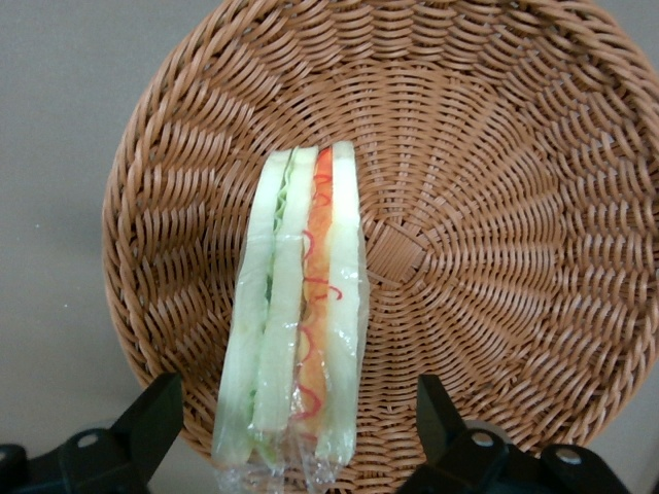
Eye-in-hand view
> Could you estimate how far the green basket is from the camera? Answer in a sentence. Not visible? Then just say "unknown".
unknown
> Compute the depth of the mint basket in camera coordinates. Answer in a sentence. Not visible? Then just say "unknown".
unknown
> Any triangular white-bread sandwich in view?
yes
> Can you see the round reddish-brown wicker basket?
yes
